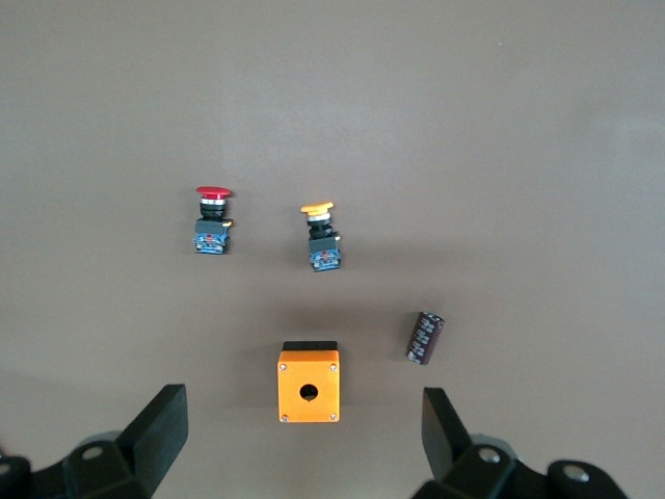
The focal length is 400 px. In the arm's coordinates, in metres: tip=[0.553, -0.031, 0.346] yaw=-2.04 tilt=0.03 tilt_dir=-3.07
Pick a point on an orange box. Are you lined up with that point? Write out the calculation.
Orange box: pixel (308, 366)
Spot straight below the gripper: (319, 264)
Gap right in the picture ≈ -0.015 m
Gap up in the picture ≈ -0.115 m
Picture right, in the arm's axes = (cos(yaw), sin(yaw)) = (cos(-2.04), sin(-2.04)) = (-0.452, -0.892)
Picture up, in the arm's axes = (-sin(yaw), cos(yaw)) = (0.892, -0.452)
Move = gap right * picture right + gap up * picture up = -0.015 * (-0.452, -0.892) + (-0.115) * (0.892, -0.452) = (-0.096, 0.065) m
New position = tip + move = (0.553, -0.031) + (-0.096, 0.065) = (0.457, 0.034) m
Length of the move = sqrt((-0.096)^2 + 0.065^2) = 0.116 m
Lined up (within 0.02 m)? 0.116 >= 0.02, so no
